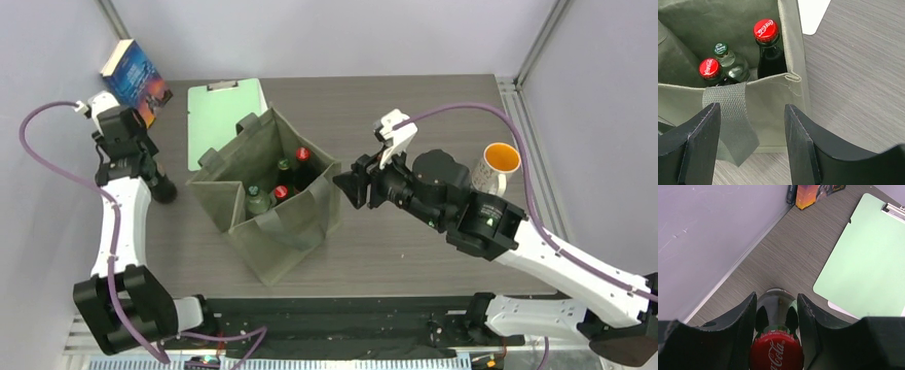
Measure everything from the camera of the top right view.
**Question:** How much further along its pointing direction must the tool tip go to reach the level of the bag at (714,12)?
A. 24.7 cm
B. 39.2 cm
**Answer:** A

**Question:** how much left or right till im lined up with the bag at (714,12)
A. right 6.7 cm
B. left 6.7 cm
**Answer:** B

